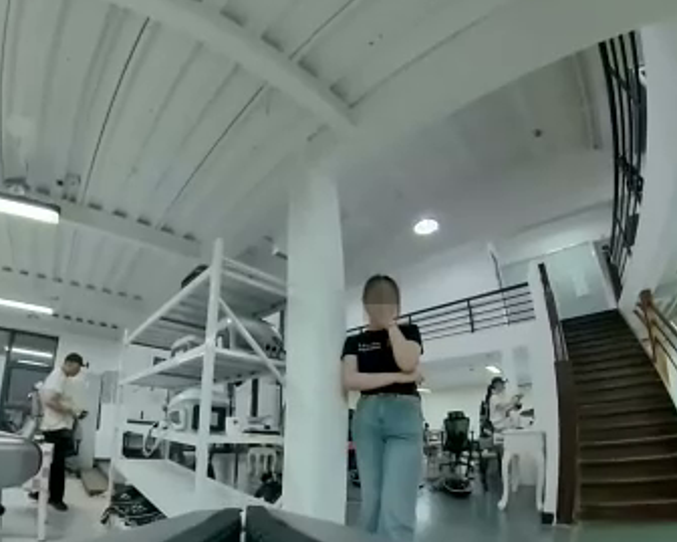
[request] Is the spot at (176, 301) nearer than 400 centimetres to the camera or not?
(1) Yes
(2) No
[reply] 1
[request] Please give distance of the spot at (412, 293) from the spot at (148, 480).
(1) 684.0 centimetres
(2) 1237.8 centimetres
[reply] 1
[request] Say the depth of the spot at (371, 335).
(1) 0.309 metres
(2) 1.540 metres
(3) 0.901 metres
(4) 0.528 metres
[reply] 2
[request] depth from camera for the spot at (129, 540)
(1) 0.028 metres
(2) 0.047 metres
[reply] 2
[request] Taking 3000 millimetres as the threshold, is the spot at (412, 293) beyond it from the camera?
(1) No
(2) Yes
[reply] 2
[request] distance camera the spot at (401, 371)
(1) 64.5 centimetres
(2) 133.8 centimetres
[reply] 2
